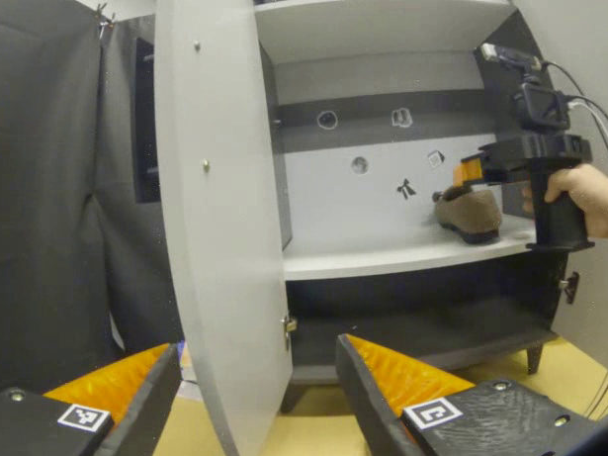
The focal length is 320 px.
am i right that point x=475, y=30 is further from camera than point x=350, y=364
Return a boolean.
True

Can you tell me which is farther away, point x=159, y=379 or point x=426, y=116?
Point x=426, y=116

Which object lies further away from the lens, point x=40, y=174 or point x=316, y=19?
Point x=40, y=174

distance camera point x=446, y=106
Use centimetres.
63.7 centimetres

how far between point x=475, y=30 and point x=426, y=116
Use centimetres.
26.2 centimetres

